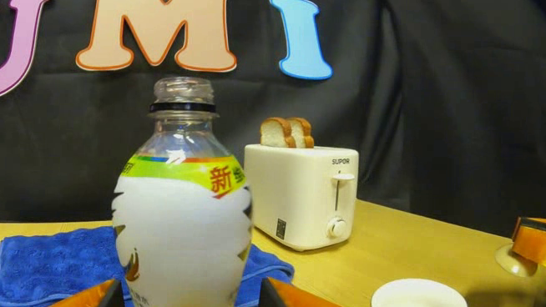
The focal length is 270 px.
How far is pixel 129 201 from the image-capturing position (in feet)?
0.279

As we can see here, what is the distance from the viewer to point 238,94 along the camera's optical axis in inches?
27.29

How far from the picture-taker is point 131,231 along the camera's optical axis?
3.30 inches

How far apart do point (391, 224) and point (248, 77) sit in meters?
0.560

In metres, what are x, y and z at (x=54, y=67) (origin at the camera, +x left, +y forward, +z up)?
(0.470, 0.425, 0.238)

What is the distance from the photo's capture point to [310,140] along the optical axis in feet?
1.547

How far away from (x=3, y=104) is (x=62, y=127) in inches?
6.83

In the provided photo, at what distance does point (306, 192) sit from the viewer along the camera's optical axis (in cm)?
40.7

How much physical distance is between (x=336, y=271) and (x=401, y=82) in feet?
3.421

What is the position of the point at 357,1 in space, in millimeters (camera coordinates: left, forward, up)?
(-426, 951, 734)

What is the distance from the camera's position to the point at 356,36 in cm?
91.7

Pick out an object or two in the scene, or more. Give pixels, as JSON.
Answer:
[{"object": "water bottle", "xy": [181, 255]}]

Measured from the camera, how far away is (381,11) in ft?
3.398

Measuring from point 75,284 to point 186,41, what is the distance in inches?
24.59

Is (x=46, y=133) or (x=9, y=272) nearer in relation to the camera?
(x=9, y=272)

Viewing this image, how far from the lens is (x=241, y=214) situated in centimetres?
10.2

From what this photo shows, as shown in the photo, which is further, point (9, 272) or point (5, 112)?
point (5, 112)

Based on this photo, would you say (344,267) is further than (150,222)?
Yes
